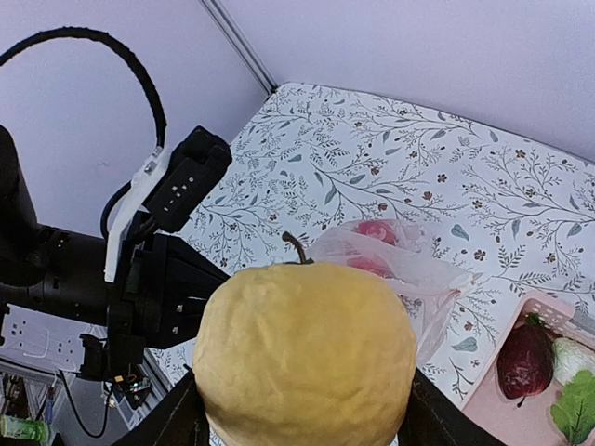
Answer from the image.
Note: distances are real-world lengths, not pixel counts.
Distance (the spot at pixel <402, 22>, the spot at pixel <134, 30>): 53.4 cm
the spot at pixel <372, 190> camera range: 51.7 cm
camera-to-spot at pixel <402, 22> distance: 42.2 cm
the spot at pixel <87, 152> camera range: 56.3 cm
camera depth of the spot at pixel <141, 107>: 61.6 cm
